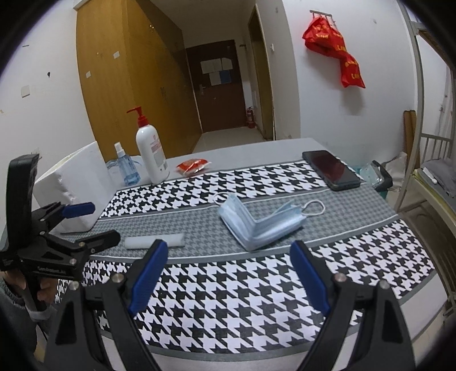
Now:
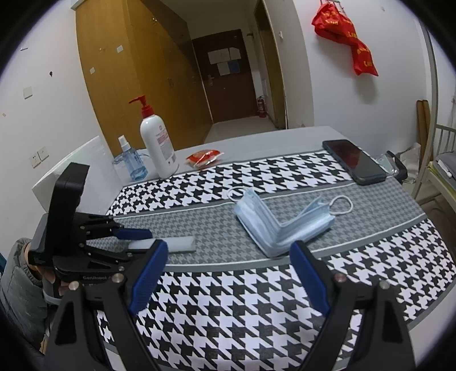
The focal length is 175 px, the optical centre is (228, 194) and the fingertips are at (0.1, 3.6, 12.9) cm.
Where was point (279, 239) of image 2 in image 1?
[254, 234]
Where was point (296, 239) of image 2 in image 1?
[269, 235]
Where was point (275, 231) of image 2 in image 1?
[252, 228]
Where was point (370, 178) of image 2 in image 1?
[342, 184]
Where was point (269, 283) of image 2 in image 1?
[247, 272]
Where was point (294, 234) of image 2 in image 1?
[268, 231]
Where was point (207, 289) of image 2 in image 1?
[194, 278]
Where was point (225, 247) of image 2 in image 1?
[210, 243]
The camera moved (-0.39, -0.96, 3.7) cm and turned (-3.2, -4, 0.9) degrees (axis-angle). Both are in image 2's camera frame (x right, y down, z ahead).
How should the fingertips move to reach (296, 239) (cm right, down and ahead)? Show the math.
Same point in image 1: (269, 235)
Lens distortion: too large to triangulate
Depth by eye ≈ 16.7 cm
Right of the camera ≈ 7.0 cm
Down from the camera ≈ 4.6 cm
From the fingertips = (right, down, depth) − fingertips = (7.0, 4.6, 16.7) − (0.1, 3.6, 12.9) = (6.9, 1.0, 3.8) cm
If I closed now, would that point be between the fingertips? no
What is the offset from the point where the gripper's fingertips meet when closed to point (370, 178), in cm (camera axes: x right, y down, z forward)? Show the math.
Same point in image 1: (342, 184)
Lens distortion: too large to triangulate
Depth by eye ≈ 22.1 cm
Right of the camera ≈ 23.8 cm
Down from the camera ≈ -2.7 cm
From the fingertips = (right, down, depth) − fingertips = (23.8, -2.7, 22.1) − (0.1, 3.6, 12.9) = (23.7, -6.3, 9.2) cm
If I closed now, would that point be between the fingertips? no
